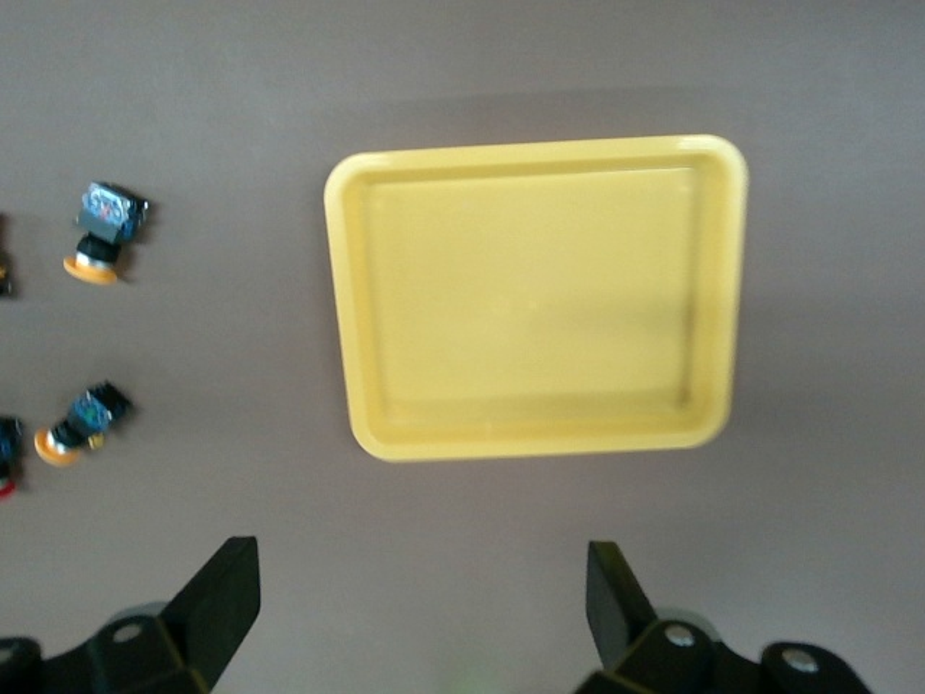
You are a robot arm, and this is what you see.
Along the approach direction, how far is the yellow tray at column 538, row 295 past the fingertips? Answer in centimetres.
33.8 centimetres.
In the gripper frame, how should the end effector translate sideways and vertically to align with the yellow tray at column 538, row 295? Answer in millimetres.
Right: 77 millimetres, up: 68 millimetres.
